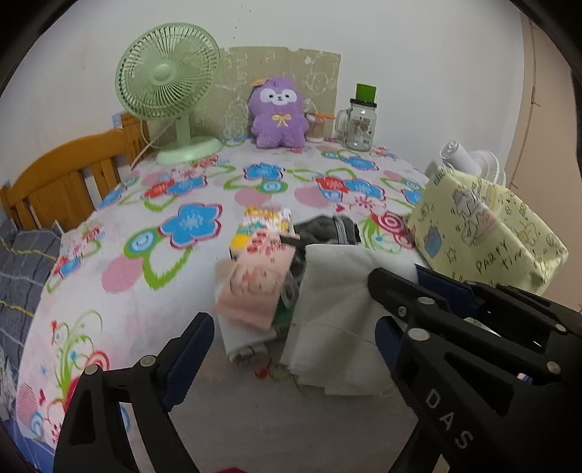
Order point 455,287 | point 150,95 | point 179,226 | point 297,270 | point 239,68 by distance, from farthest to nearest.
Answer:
point 239,68 > point 150,95 > point 179,226 > point 297,270 > point 455,287

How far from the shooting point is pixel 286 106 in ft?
1.494

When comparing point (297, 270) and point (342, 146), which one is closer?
point (297, 270)

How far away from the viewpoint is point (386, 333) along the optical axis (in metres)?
0.080

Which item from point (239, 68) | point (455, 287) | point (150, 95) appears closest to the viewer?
point (455, 287)

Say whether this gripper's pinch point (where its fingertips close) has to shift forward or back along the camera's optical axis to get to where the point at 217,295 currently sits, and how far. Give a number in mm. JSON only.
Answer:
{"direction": "forward", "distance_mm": 34}

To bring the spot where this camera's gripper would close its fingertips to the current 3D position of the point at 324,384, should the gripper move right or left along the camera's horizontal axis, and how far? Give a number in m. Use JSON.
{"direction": "right", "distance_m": 0.020}

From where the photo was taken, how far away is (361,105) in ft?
1.495

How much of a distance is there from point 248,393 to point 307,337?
0.057 m

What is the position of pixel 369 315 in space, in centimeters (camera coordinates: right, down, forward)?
(4.4, 3.5, 12.2)

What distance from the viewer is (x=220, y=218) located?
26.7 cm

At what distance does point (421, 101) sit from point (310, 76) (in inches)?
16.46

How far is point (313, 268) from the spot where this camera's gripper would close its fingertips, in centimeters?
2.9

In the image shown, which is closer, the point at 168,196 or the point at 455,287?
the point at 455,287

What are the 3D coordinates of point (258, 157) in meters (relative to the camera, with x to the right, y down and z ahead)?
(-0.075, -0.205, 0.442)

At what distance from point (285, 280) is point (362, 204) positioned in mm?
209

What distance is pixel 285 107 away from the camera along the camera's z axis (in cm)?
45.5

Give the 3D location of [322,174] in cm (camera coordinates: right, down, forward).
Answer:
(5.3, -14.6, 38.8)

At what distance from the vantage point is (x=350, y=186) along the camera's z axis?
1.165 ft

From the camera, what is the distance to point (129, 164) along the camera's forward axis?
0.526 m

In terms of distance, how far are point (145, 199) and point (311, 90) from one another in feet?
1.761

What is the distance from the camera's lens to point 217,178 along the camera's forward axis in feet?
1.162

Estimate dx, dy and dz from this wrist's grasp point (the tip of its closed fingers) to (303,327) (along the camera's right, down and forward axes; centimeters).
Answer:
(0.6, 0.9, 0.0)

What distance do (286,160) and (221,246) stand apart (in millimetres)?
281

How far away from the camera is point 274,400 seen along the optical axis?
0.123 metres

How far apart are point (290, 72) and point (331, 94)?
0.466ft

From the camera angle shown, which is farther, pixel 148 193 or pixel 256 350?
pixel 148 193
